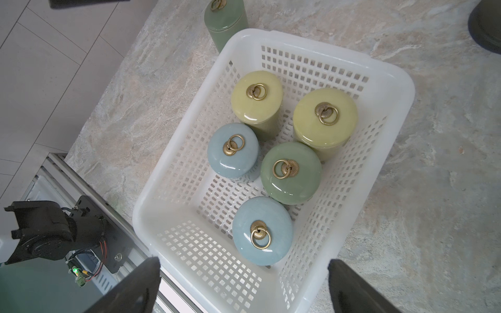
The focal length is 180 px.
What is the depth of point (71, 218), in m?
0.362
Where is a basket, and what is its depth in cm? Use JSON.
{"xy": [188, 203], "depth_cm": 35.7}
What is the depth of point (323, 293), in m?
0.276
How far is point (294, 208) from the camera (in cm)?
30.8
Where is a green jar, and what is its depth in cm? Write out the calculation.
Pixel: (225, 16)
Edge pixels: (208, 30), (245, 12)
Size in pixels = sqrt((245 - 208)^2 + (30 - 12)^2) = 41 px
Physical size: about 7.6 cm
Depth = focal length * physical size / size in pixels = 180 * 7.6 / 41 = 33.4 cm
